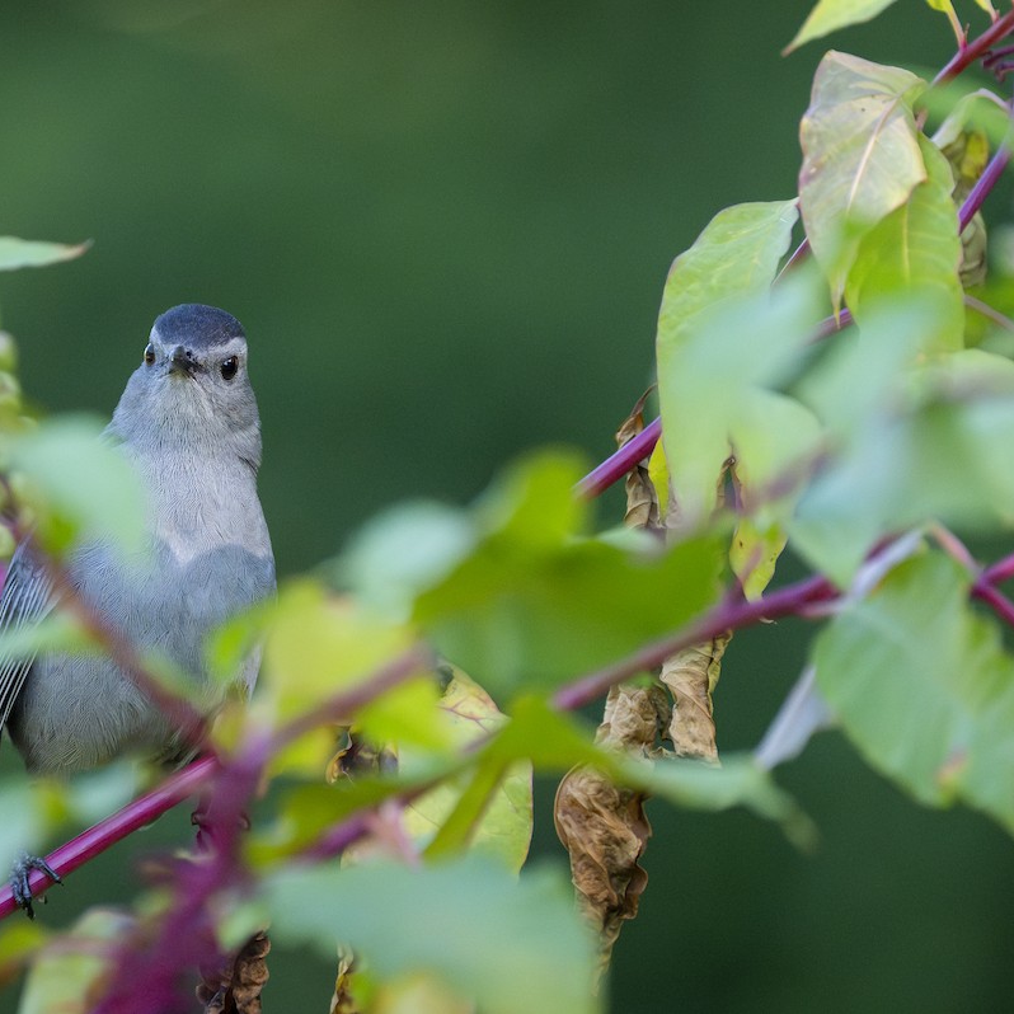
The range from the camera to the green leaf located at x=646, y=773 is four hundred fifty-six millimetres.
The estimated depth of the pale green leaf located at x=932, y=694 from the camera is four hundred eighty millimetres.
